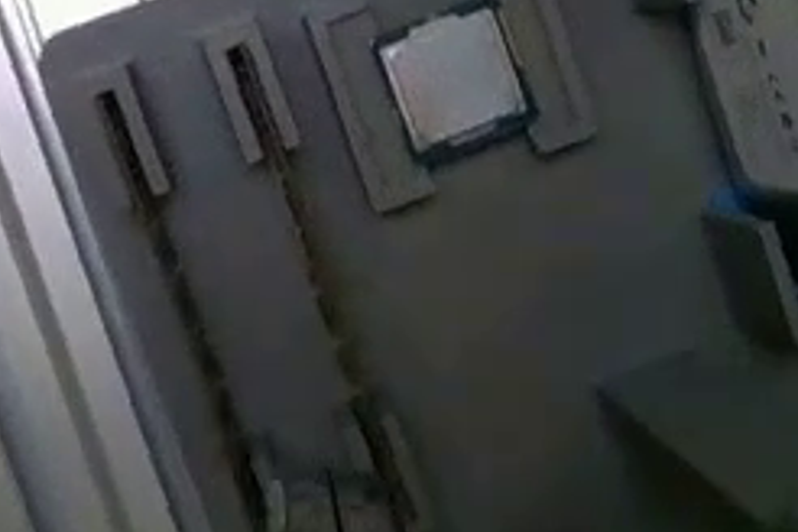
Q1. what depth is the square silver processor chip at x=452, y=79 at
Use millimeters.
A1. 341 millimeters.

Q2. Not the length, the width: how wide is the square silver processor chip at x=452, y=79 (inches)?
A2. 1.3 inches.

